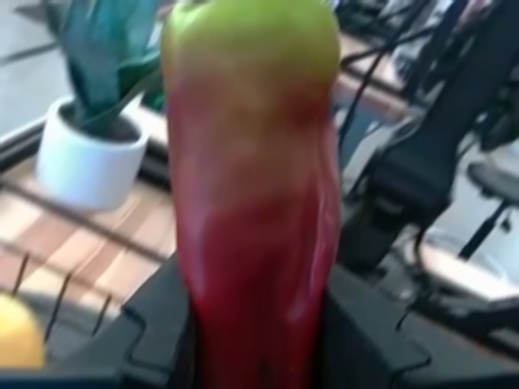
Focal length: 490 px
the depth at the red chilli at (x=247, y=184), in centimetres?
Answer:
approximately 7.7 centimetres
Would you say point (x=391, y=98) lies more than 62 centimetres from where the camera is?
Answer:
yep
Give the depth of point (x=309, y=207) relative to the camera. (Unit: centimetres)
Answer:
approximately 8.0 centimetres
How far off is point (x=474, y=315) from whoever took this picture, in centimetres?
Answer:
approximately 53.1 centimetres
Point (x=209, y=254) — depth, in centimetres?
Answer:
approximately 7.9 centimetres
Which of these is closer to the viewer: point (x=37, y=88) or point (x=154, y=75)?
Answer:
point (x=154, y=75)
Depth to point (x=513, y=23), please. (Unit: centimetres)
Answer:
approximately 42.9 centimetres
